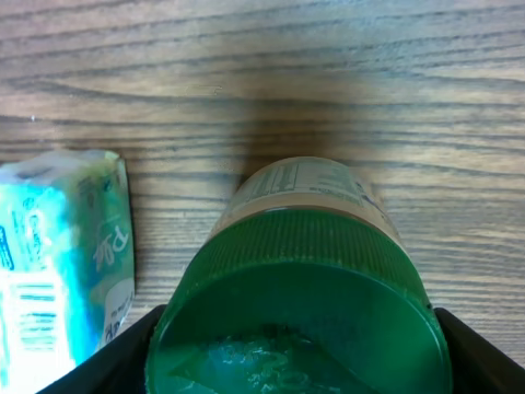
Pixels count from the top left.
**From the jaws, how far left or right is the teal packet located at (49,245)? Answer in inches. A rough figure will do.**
left by 3 in

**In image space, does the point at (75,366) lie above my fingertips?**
no

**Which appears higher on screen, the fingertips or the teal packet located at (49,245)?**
the teal packet located at (49,245)

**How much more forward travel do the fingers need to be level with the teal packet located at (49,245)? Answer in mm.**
16 mm

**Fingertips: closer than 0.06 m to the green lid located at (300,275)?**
yes

